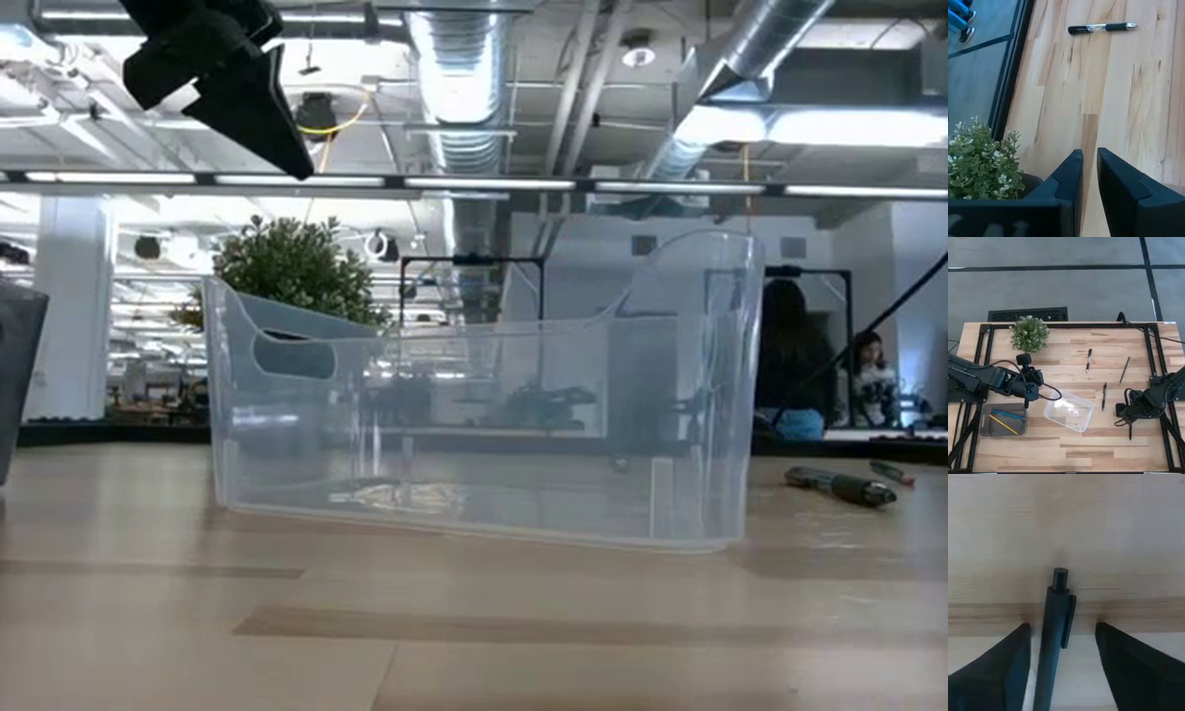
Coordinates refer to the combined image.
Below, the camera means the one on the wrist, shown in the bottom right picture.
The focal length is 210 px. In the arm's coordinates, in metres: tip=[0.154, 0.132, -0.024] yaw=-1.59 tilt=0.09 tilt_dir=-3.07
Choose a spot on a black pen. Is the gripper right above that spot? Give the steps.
Black pen: at (1053, 638)
Spot straight below the gripper: (1064, 629)
Gap right in the image: about -0.007 m
Gap up in the image: about 0.005 m (measured in the arm's xy plane; from this camera angle, the point appears below the landing spot)
Image right, in the arm's axes = (cos(yaw), sin(yaw)) = (cos(-1.59), sin(-1.59)) = (-0.019, -1.000)
Image up, in the arm's axes = (-sin(yaw), cos(yaw)) = (1.000, -0.019)
Move = gap right * image right + gap up * image up = -0.007 * (-0.019, -1.000) + 0.005 * (1.000, -0.019) = (0.005, 0.007) m
Target = tip + move = (0.154, 0.132) + (0.005, 0.007) = (0.159, 0.139) m
Distance to move = sqrt(0.005^2 + 0.007^2) = 0.009 m
Lined up (within 0.02 m)? 0.009 < 0.02, so yes
